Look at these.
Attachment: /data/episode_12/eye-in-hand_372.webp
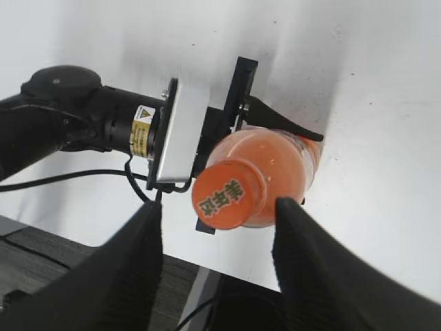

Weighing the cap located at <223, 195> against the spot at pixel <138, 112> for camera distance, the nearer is the cap located at <223, 195>.
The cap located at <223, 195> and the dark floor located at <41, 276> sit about 1774 mm from each other.
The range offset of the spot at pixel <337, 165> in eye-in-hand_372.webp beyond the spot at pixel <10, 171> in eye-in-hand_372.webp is 110 mm.
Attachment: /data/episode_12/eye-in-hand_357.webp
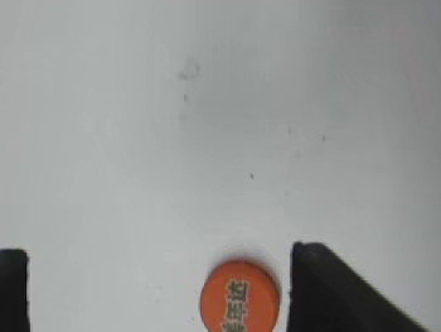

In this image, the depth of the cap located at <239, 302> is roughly 237 mm.
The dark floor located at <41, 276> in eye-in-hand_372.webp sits 1599 mm from the camera.
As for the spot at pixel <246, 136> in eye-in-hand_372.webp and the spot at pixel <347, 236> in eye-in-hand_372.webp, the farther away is the spot at pixel <347, 236> in eye-in-hand_372.webp.
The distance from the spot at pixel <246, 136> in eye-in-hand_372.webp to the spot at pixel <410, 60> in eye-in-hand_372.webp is 233 mm.
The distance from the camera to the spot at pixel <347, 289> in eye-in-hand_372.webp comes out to 68 mm.
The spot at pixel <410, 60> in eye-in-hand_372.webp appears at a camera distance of 326 mm.
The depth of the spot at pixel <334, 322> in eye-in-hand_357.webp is 94 mm.
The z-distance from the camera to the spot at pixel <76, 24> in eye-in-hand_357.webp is 237 mm.
